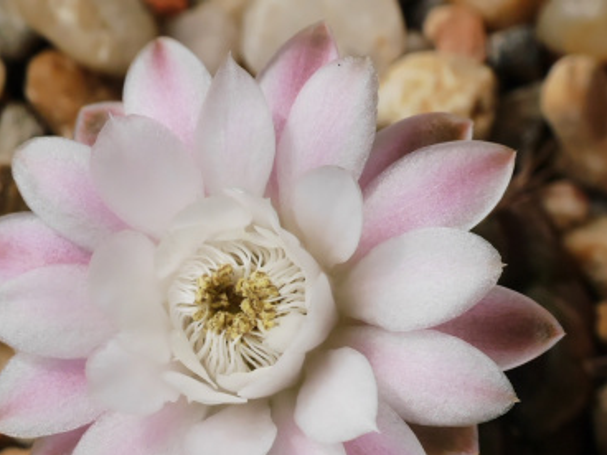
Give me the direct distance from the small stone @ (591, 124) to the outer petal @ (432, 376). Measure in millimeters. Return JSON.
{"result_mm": 62}

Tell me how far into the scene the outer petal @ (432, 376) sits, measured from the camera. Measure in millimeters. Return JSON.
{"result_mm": 116}

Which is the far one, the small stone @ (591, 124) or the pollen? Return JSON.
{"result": "small stone"}

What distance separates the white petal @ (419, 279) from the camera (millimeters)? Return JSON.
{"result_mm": 116}

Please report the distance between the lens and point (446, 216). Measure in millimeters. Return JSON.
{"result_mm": 118}

